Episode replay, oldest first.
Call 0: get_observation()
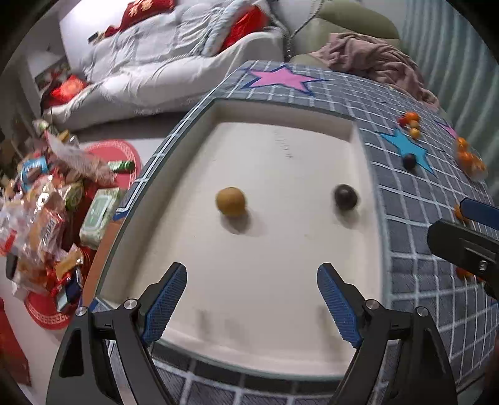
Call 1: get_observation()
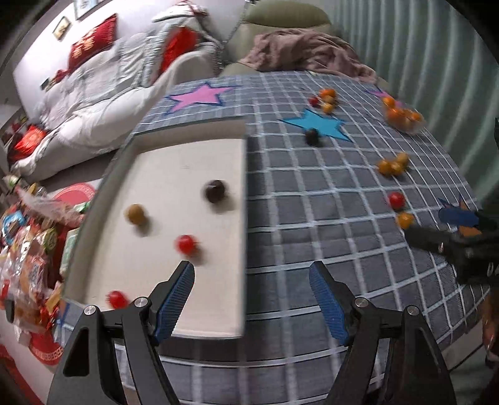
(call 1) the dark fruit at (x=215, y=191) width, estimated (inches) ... 1
